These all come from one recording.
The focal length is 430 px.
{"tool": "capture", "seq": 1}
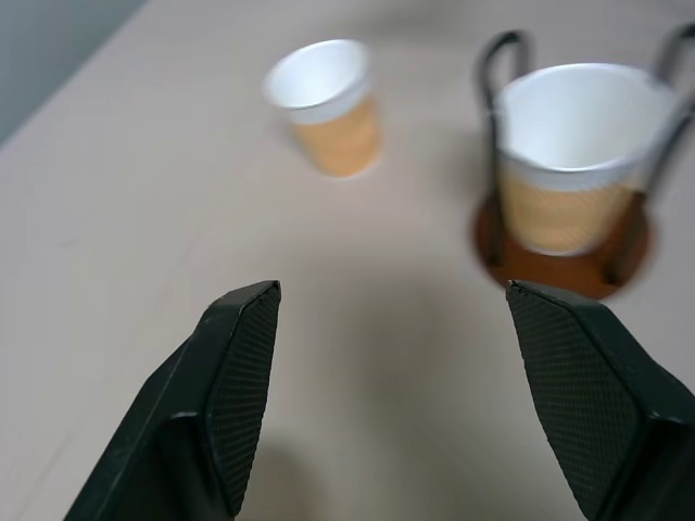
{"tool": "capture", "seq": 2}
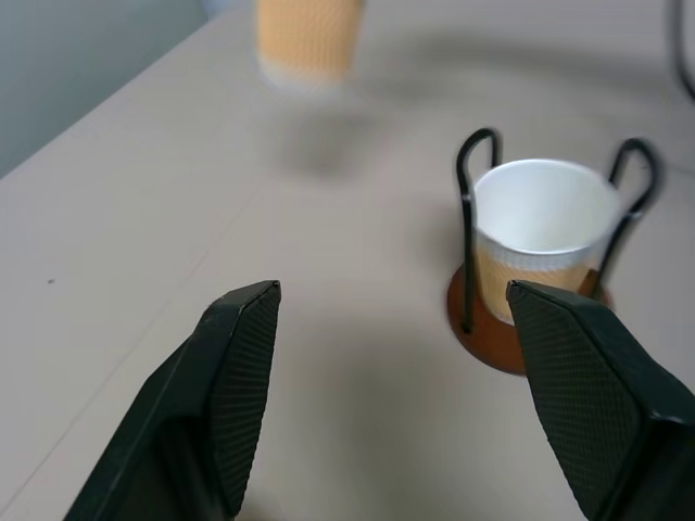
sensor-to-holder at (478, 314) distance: 0.290 m
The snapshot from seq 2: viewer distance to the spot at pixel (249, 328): 0.080 m
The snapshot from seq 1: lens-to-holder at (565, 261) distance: 0.257 m
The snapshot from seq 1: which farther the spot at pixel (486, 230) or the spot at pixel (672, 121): The spot at pixel (486, 230)
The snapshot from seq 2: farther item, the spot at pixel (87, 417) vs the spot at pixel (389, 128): The spot at pixel (389, 128)
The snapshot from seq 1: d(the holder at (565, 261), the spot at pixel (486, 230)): 0.054 m
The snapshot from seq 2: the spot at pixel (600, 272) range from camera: 0.243 m
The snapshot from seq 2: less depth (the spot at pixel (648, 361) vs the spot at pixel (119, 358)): The spot at pixel (648, 361)
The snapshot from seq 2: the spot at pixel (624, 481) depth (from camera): 0.064 m
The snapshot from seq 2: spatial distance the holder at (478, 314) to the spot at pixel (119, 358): 0.286 m
